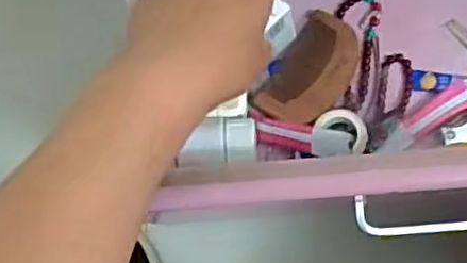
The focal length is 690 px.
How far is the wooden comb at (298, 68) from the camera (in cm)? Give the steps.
Edges: (347, 23), (279, 121)
Physical span ≈ 8.3 cm
Span in the image = √((347 − 279)² + (121 − 23)²) = 119 px
Depth = focal length × physical span ÷ span in the image = 690 × 8.3 ÷ 119 = 48.1 cm
